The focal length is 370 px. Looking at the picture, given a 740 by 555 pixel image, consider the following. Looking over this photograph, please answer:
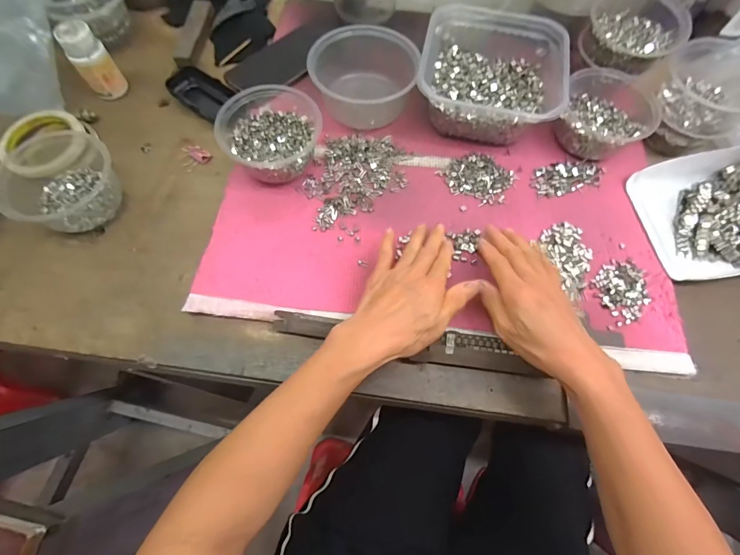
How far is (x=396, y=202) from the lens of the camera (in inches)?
17.74

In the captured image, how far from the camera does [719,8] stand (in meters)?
0.576

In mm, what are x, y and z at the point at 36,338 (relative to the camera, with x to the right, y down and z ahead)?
(-338, 62, 378)

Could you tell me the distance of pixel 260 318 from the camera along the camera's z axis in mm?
394

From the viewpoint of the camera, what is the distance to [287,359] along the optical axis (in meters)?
0.388

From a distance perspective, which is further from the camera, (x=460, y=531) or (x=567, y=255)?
(x=460, y=531)

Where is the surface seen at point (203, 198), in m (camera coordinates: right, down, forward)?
(-0.205, -0.098, 0.460)

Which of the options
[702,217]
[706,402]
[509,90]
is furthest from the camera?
[509,90]

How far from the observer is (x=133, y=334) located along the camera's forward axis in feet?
1.286

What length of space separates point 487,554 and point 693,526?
1.022ft

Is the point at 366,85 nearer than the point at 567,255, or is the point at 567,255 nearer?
the point at 567,255

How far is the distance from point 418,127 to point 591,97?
23.8 cm

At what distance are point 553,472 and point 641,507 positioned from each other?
0.273m

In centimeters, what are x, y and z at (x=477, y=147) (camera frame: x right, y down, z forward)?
(14.0, -16.9, 48.6)

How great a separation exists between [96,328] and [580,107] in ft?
2.093

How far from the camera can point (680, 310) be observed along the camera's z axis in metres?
0.409

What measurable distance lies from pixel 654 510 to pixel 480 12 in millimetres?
557

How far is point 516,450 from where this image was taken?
0.554 meters

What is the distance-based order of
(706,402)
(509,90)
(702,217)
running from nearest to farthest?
1. (706,402)
2. (702,217)
3. (509,90)

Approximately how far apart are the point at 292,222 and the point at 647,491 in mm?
405

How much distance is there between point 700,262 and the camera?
1.394 feet

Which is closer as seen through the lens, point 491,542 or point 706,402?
point 706,402

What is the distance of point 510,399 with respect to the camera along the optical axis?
0.380 metres
